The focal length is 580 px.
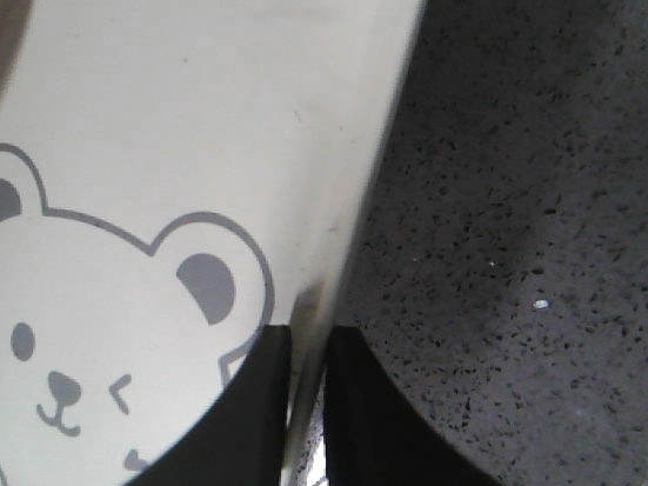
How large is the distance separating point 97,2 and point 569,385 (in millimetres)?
178

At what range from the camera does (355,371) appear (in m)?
0.10

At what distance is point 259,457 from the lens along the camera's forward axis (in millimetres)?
73

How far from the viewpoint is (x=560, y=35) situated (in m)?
0.19

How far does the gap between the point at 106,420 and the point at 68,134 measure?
0.08 metres

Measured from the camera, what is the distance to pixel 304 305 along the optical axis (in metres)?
0.13

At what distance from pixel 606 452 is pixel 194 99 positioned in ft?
0.53

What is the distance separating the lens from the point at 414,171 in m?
0.21

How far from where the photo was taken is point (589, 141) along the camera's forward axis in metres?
0.19

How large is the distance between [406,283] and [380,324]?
0.02m

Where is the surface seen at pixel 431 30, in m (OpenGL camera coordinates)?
(0.038, 0.077, -0.209)

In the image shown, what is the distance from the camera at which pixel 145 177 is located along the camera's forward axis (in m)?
0.15

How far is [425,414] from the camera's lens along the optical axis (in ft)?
0.68

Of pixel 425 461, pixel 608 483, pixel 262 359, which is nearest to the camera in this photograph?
pixel 425 461

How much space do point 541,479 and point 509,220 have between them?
0.08 metres

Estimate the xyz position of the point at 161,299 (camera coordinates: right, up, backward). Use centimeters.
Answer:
(-4.2, -1.5, -15.1)

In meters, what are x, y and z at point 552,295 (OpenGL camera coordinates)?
(0.074, -0.017, -0.193)

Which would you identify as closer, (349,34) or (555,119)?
(349,34)

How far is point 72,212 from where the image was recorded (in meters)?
0.16

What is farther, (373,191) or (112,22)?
(373,191)

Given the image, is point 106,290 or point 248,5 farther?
point 106,290

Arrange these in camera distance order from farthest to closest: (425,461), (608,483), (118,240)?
(608,483)
(118,240)
(425,461)

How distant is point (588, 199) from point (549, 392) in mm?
63
